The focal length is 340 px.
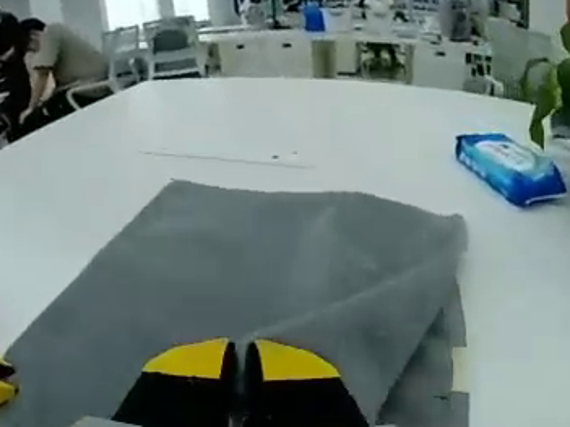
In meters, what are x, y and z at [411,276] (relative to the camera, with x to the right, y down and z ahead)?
(0.100, 0.051, 0.254)

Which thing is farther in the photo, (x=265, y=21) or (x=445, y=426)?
(x=265, y=21)

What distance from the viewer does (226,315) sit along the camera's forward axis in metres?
0.242

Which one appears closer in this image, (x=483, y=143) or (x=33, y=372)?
(x=33, y=372)

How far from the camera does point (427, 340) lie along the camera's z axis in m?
0.224

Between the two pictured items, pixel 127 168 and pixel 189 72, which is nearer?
pixel 127 168

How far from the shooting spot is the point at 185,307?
243 mm

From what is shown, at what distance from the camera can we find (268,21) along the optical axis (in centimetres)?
471.2

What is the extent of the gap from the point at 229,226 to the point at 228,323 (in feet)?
0.419

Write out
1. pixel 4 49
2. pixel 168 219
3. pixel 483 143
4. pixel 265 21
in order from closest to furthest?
pixel 168 219 → pixel 483 143 → pixel 4 49 → pixel 265 21

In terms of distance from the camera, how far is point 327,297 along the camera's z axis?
0.253m

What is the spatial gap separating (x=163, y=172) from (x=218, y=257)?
0.751ft

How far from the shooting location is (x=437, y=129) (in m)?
0.603

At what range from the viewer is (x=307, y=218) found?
0.349 meters

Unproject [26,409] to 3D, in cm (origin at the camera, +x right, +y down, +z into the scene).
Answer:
(-16.1, 13.8, 15.1)

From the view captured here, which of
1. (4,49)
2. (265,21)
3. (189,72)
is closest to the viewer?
(4,49)

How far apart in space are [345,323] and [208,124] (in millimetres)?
541

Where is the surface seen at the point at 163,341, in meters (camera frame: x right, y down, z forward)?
(-0.080, 0.090, 0.214)

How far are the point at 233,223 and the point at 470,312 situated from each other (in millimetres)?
242

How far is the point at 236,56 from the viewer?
2427 millimetres

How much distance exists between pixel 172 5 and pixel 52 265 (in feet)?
19.735

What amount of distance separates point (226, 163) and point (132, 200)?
152mm

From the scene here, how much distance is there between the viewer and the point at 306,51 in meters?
2.331
